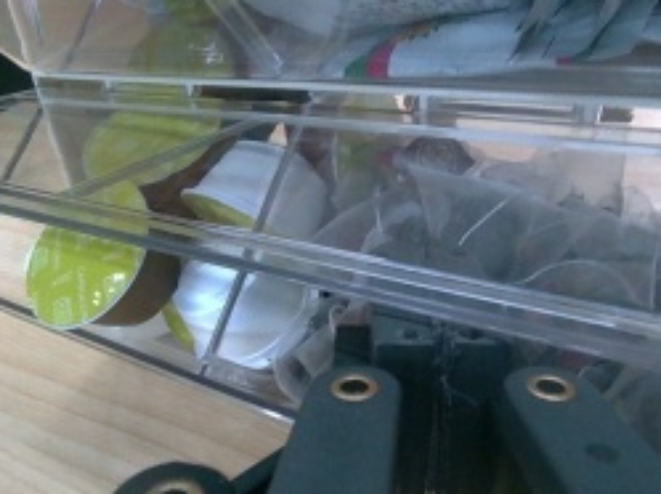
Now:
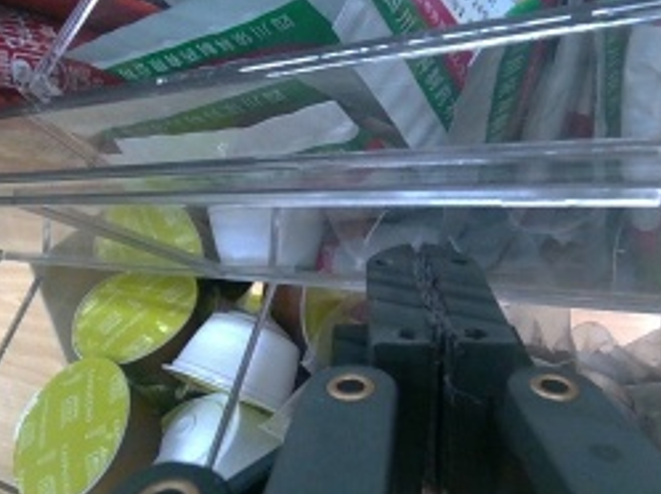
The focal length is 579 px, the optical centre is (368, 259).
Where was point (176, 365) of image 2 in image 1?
[198, 188]
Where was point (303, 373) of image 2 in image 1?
[331, 209]
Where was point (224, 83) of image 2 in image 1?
out of view
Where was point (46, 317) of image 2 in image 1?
[53, 147]
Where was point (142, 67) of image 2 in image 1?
out of view
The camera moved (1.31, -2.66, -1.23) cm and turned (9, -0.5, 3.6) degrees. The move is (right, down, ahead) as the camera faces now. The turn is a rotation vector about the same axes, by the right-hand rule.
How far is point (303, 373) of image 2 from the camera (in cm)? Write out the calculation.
In image 1: (331, 209)
Lens distortion: small
With the camera's turn undone = (331, 209) rotated by (-9, 0.5, -3.6) degrees = (336, 302)
Disparity in y = 302 - 373 = -71 px
Pixels from centre = 302 - 259 = 43 px
Depth = (focal length × move down - pixels from centre × move ahead) / disparity = (579 × (-2.66) - 43 × (-1.23)) / (-71) = (-1540.14 - (-52.89)) / (-71) = -1487.25 / (-71) = 20.9 cm
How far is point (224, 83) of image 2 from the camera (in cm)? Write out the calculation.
In image 1: out of view, so can't triangulate
Estimated depth ≈ 10.2 cm
